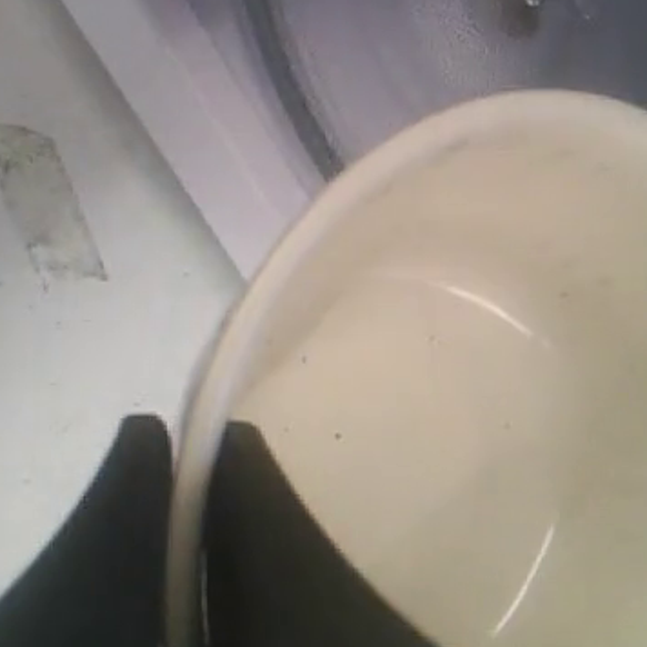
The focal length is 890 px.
The true width of the worn tape strip is 19 millimetres.
As for the bowl and the worn tape strip, the farther away is the worn tape strip.
The real-world length of the worn tape strip comes to approximately 47 millimetres.
